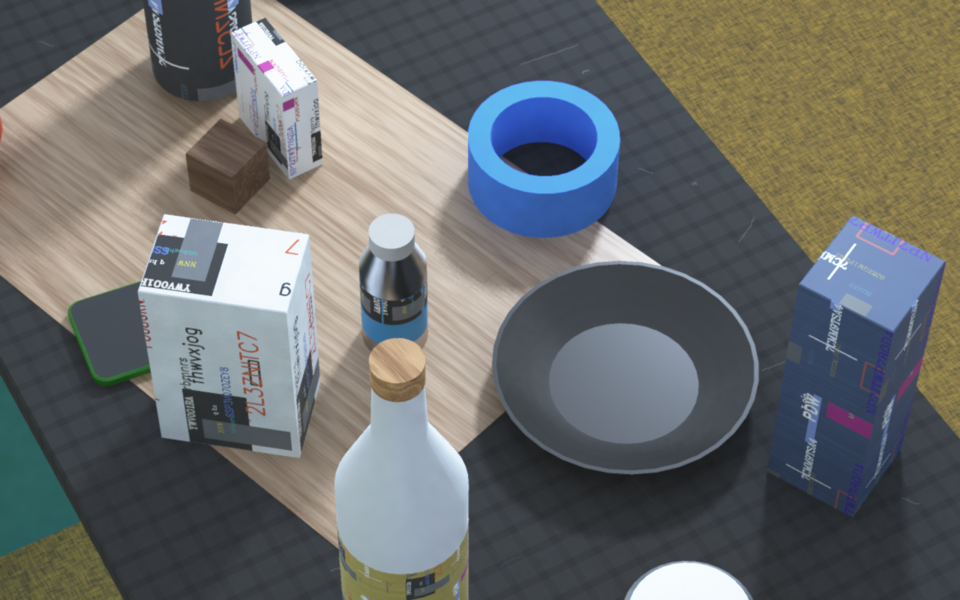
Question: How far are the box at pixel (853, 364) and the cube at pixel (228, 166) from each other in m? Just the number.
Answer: 0.49

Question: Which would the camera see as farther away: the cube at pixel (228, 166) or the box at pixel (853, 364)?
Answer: cube

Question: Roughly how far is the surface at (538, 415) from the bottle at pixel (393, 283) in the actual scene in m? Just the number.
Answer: 0.13

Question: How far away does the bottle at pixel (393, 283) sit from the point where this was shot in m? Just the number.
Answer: 1.62

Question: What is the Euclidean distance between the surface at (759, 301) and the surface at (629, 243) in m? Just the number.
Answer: 0.10

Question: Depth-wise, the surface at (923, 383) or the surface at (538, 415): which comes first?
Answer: surface at (538, 415)

